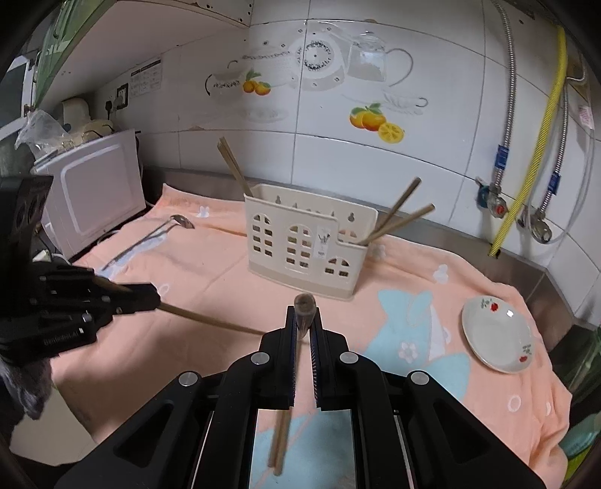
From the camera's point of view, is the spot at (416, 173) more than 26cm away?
Yes.
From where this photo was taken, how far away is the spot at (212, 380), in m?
The spot at (212, 380) sits about 0.070m away.
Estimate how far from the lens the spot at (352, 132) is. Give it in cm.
Estimated at 36.5cm.
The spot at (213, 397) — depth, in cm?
It's about 6.3cm away.
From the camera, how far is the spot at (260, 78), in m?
Estimated at 0.353m.
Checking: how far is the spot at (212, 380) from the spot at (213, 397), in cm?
approx 0.7cm
